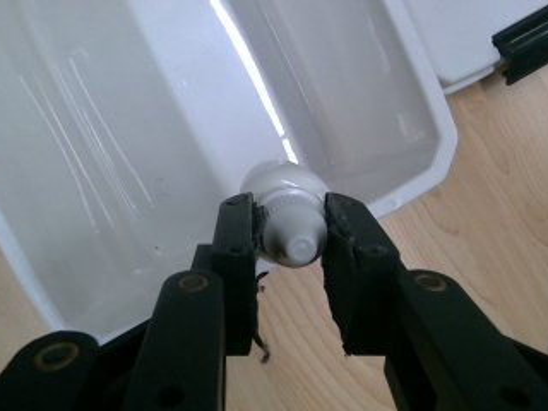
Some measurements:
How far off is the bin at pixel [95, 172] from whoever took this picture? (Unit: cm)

around 25.3 centimeters

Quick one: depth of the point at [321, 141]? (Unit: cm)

around 26.9 centimeters

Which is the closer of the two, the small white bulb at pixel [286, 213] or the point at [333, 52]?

the small white bulb at pixel [286, 213]

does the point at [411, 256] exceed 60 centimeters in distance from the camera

no

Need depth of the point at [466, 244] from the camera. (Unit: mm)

around 287 millimeters

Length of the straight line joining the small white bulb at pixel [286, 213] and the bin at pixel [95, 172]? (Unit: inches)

around 8.0 inches

